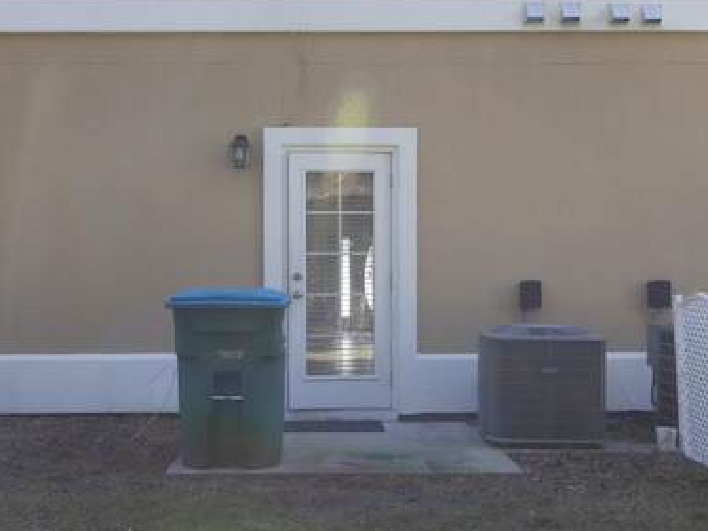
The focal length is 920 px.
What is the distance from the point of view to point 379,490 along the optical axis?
578cm

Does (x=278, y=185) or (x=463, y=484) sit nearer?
(x=463, y=484)

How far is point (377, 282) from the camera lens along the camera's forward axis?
800cm

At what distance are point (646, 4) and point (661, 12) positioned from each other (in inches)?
5.6

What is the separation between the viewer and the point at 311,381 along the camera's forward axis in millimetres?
7921

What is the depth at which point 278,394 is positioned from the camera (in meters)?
6.22

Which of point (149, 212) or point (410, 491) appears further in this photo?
point (149, 212)

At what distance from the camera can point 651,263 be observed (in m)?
8.07

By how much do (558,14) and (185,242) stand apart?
3.74 meters

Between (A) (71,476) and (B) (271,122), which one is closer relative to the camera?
(A) (71,476)

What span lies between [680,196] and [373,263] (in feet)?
8.84

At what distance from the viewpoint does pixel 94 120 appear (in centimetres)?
773

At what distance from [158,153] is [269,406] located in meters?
2.73

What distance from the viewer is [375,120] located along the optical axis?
7.87 metres

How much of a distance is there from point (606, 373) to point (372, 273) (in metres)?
2.08

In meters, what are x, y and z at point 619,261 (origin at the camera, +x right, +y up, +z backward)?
(2.28, 0.04, -8.06)

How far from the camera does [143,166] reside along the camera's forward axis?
7.76 metres

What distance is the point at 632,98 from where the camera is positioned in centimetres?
803

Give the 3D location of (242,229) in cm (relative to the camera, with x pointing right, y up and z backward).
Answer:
(-96, 31, -783)

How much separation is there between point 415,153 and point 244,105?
1525 mm

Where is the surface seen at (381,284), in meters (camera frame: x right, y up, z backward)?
(0.24, -0.16, -8.00)
